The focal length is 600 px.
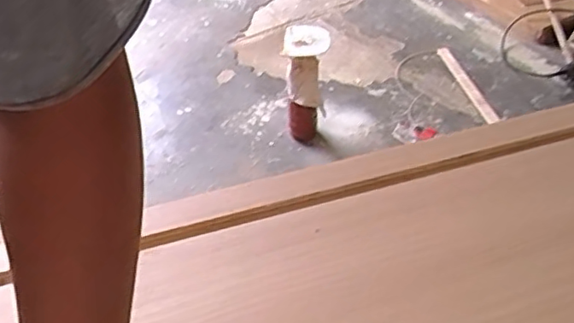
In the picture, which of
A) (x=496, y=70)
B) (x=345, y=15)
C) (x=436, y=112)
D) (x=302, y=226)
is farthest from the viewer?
(x=345, y=15)

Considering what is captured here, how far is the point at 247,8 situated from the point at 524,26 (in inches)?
41.81

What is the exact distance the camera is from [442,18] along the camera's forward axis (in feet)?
7.949

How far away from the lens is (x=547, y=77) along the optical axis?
6.531 ft

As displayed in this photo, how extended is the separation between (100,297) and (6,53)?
139mm

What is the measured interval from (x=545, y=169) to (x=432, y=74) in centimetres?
142.7

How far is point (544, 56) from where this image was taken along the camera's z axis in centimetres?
217.0

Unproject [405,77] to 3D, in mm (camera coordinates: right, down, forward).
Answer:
(407, -290, 2057)

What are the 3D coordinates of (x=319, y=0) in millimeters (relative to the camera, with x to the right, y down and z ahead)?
(129, -648, 2404)

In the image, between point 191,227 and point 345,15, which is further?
point 345,15

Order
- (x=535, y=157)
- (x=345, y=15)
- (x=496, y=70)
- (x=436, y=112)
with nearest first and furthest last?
1. (x=535, y=157)
2. (x=436, y=112)
3. (x=496, y=70)
4. (x=345, y=15)

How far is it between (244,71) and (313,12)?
0.477 meters

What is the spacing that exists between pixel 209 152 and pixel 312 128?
317 millimetres

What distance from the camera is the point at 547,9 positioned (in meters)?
2.251

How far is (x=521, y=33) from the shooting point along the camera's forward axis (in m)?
2.274

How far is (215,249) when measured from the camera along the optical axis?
59.2 centimetres

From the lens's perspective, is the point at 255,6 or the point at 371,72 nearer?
the point at 371,72

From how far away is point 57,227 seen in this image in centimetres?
29.2

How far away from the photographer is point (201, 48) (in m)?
2.177

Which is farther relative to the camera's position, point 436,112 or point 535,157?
point 436,112

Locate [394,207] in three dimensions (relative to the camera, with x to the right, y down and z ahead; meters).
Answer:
(0.113, 0.048, 0.631)

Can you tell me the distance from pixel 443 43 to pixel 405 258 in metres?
1.732

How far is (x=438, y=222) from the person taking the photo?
619 millimetres
